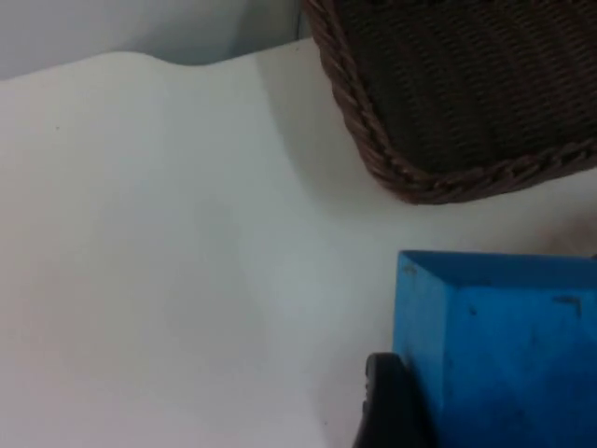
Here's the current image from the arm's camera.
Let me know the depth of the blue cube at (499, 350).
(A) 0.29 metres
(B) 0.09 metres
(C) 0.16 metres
B
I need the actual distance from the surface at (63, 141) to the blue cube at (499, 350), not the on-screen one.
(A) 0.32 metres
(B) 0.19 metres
A
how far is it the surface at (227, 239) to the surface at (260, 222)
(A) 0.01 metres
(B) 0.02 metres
B
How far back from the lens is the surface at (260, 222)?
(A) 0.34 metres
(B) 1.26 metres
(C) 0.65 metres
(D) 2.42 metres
A
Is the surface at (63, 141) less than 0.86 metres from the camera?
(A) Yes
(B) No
A
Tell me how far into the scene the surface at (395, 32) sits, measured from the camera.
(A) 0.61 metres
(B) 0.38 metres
B
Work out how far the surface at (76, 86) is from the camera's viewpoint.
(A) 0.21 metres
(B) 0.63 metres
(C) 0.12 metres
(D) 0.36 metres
D
